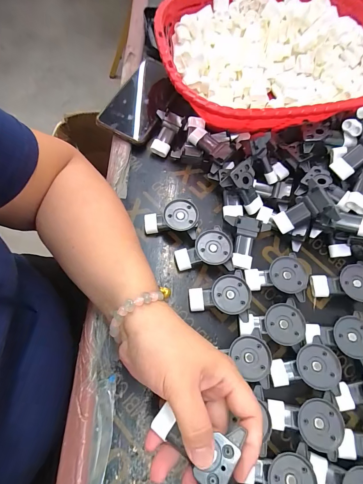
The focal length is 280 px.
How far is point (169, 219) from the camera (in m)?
0.344
